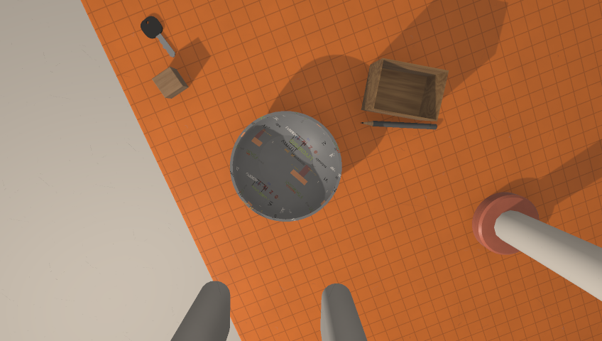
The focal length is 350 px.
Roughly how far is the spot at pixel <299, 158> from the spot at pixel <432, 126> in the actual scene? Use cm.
~19 cm
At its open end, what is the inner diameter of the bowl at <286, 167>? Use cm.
~13 cm
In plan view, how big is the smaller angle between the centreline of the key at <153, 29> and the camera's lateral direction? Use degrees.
~54°
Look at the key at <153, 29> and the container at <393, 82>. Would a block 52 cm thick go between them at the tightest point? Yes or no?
no
